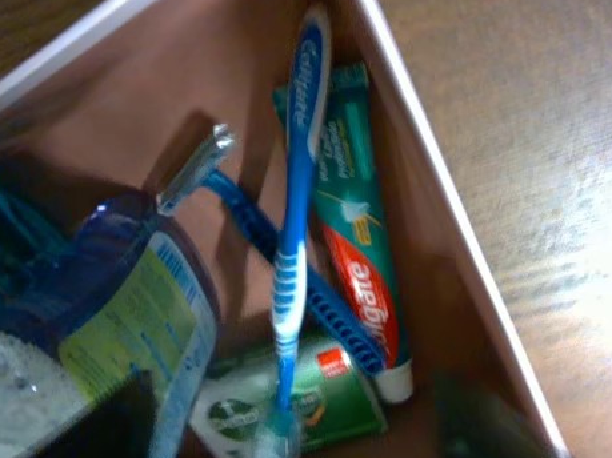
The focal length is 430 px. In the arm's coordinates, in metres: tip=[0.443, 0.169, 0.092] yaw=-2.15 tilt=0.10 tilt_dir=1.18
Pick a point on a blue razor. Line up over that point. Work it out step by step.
Blue razor: pixel (246, 225)
Where the gripper would land: (298, 265)
Error right in the picture ≈ -0.024 m
Error up in the picture ≈ -0.001 m
Picture right, in the arm's axes = (cos(yaw), sin(yaw)) = (cos(-2.15), sin(-2.15)) = (-0.547, -0.837)
Picture up, in the arm's axes = (-sin(yaw), cos(yaw)) = (0.837, -0.547)
Move = error right × picture right + error up × picture up = -0.024 × (-0.547, -0.837) + (-0.001) × (0.837, -0.547) = (0.012, 0.021) m
Goal = tip + move = (0.443, 0.169) + (0.012, 0.021) = (0.455, 0.190) m
Length of the move = √(0.012² + 0.021²) = 0.024 m
Lined up before the move (within 0.02 m)? 0.024 ≥ 0.02, so no
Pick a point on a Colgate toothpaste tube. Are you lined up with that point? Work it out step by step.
Colgate toothpaste tube: pixel (355, 256)
Where the gripper would land: (298, 265)
Error right in the picture ≈ 0.021 m
Error up in the picture ≈ -0.009 m (measured in the arm's xy plane; from this camera angle, the point appears above the landing spot)
Picture right, in the arm's axes = (cos(yaw), sin(yaw)) = (cos(-2.15), sin(-2.15)) = (-0.547, -0.837)
Picture up, in the arm's axes = (-sin(yaw), cos(yaw)) = (0.837, -0.547)
Move = error right × picture right + error up × picture up = 0.021 × (-0.547, -0.837) + (-0.009) × (0.837, -0.547) = (-0.019, -0.013) m
Goal = tip + move = (0.443, 0.169) + (-0.019, -0.013) = (0.424, 0.156) m
Length of the move = √((-0.019)² + (-0.013)²) = 0.023 m
Lined up (within 0.02 m)? 0.023 ≥ 0.02, so no
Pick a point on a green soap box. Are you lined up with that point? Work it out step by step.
Green soap box: pixel (299, 405)
Where the gripper would land: (298, 265)
Error right in the picture ≈ 0.001 m
Error up in the picture ≈ -0.082 m
Picture right, in the arm's axes = (cos(yaw), sin(yaw)) = (cos(-2.15), sin(-2.15)) = (-0.547, -0.837)
Picture up, in the arm's axes = (-sin(yaw), cos(yaw)) = (0.837, -0.547)
Move = error right × picture right + error up × picture up = 0.001 × (-0.547, -0.837) + (-0.082) × (0.837, -0.547) = (-0.069, 0.044) m
Goal = tip + move = (0.443, 0.169) + (-0.069, 0.044) = (0.374, 0.213) m
Length of the move = √((-0.069)² + 0.044²) = 0.082 m
Lined up (within 0.02 m)? 0.082 ≥ 0.02, so no
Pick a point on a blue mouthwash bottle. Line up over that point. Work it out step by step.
Blue mouthwash bottle: pixel (132, 302)
Where the gripper would land: (298, 265)
Error right in the picture ≈ -0.052 m
Error up in the picture ≈ -0.006 m
Picture right, in the arm's axes = (cos(yaw), sin(yaw)) = (cos(-2.15), sin(-2.15)) = (-0.547, -0.837)
Picture up, in the arm's axes = (-sin(yaw), cos(yaw)) = (0.837, -0.547)
Move = error right × picture right + error up × picture up = -0.052 × (-0.547, -0.837) + (-0.006) × (0.837, -0.547) = (0.023, 0.047) m
Goal = tip + move = (0.443, 0.169) + (0.023, 0.047) = (0.466, 0.216) m
Length of the move = √(0.023² + 0.047²) = 0.052 m
Lined up before the move (within 0.02 m)? 0.052 ≥ 0.02, so no
